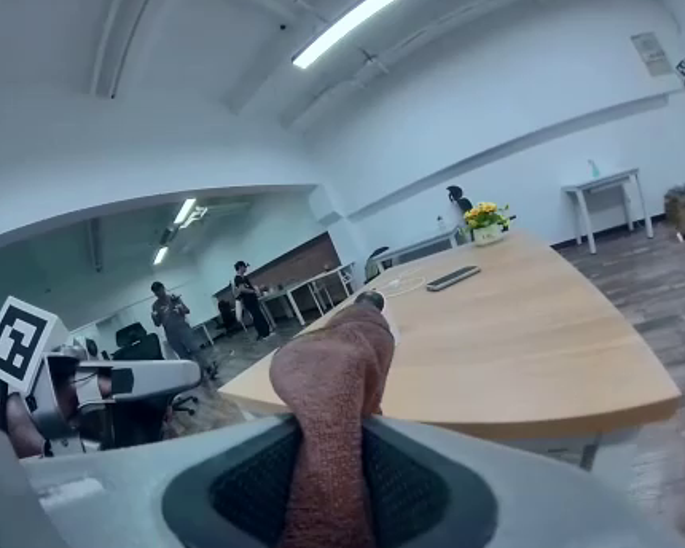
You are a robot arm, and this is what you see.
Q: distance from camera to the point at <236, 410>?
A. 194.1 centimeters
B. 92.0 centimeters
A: A
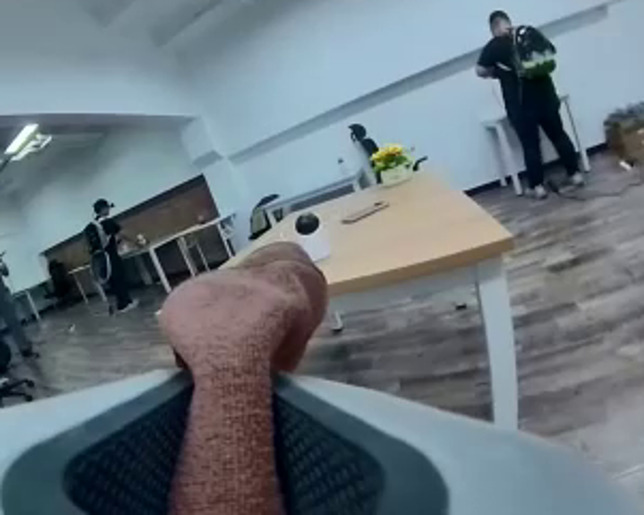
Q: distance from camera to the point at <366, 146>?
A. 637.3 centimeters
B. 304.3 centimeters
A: B
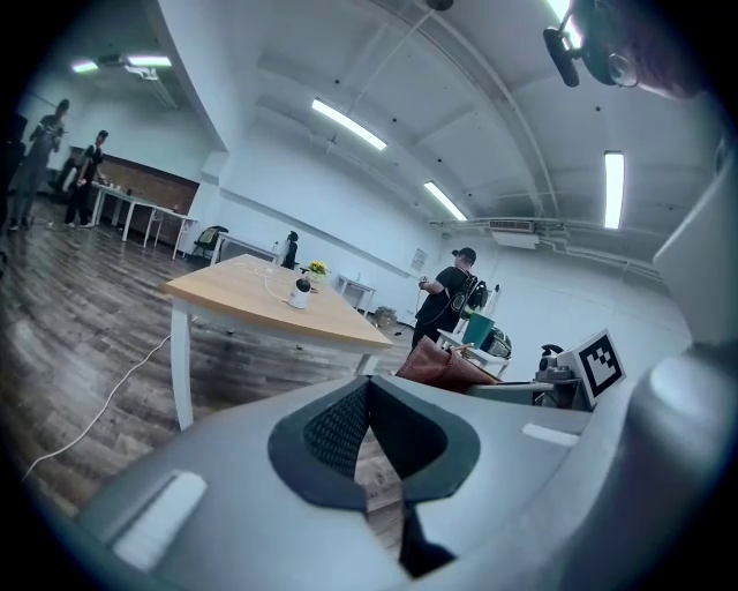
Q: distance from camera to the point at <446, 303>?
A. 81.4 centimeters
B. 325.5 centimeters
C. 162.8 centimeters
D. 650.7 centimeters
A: C
